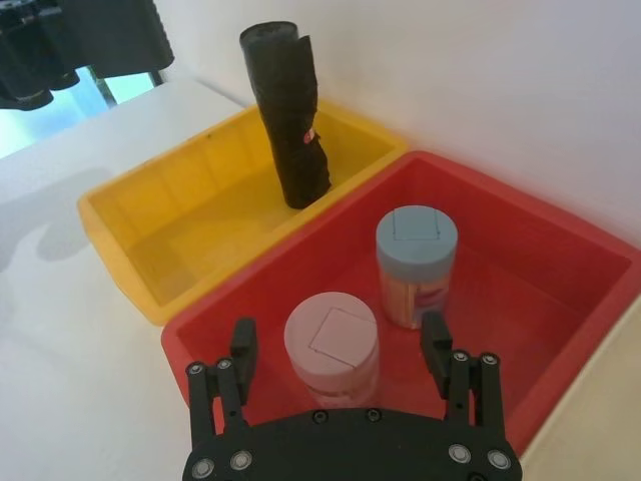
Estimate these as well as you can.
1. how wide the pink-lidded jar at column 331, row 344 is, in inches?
roughly 1.9 inches
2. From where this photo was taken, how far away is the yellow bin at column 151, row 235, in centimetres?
The depth is 39.7 centimetres.
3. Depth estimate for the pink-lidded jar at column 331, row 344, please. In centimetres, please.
Estimated at 20.3 centimetres.
